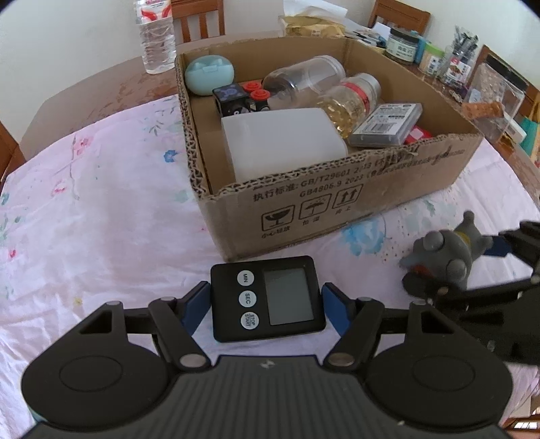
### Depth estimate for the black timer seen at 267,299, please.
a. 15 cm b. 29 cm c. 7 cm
a

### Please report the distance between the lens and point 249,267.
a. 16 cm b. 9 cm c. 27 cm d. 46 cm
a

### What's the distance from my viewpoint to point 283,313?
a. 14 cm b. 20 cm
a

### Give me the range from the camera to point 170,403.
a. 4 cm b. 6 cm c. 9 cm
a

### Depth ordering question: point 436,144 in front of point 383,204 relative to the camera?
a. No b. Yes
b

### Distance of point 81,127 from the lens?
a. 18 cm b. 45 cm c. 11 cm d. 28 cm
d

